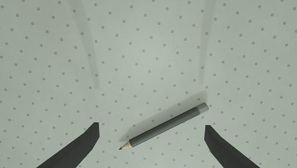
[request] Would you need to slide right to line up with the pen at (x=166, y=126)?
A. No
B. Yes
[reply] B.
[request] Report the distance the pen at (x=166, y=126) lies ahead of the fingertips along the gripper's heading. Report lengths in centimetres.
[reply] 1.7 centimetres
